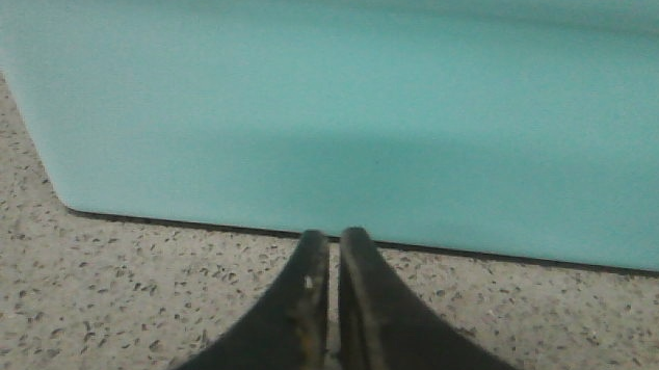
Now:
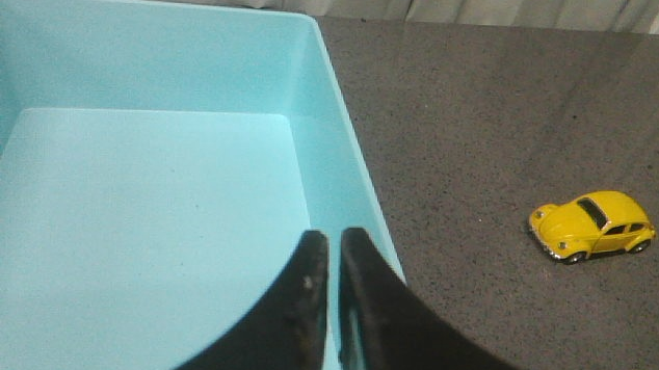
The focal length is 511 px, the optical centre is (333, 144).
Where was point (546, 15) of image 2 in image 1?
out of view
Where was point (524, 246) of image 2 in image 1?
out of view
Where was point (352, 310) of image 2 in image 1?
on the gripper
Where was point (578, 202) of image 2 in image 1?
out of view
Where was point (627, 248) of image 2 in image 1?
out of view
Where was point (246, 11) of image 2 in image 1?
out of view
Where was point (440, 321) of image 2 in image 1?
on the gripper
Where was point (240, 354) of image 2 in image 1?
on the gripper
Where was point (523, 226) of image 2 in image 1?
out of view
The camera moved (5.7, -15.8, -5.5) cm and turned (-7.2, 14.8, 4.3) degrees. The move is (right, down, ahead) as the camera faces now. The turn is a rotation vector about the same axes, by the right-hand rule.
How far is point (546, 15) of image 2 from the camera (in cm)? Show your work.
Match in image 1: out of view, so can't triangulate
Estimated depth: about 73.9 cm
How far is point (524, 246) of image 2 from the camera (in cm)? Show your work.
Match in image 1: out of view, so can't triangulate
Estimated depth: about 41.5 cm
